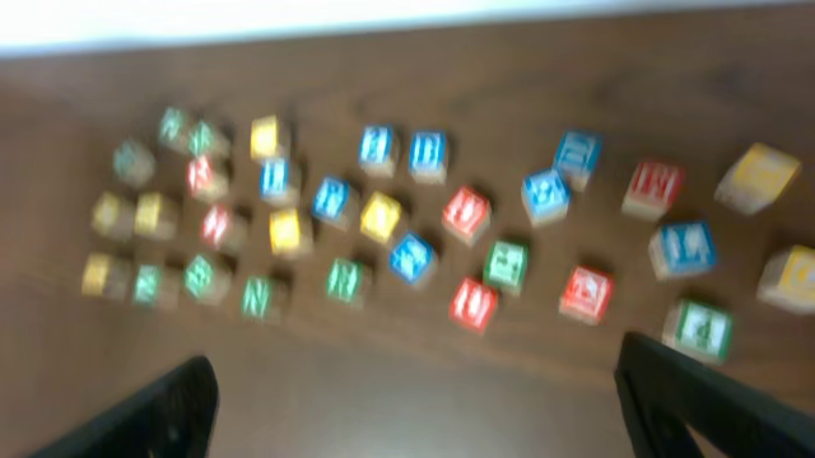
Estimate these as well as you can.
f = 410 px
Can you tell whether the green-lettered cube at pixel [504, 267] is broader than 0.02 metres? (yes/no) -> yes
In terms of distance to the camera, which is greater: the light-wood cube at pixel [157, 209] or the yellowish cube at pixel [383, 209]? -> the light-wood cube
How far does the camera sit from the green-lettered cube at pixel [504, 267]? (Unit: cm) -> ~33.1 centimetres
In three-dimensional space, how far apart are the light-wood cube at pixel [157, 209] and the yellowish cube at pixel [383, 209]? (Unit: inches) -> ~10.4 inches
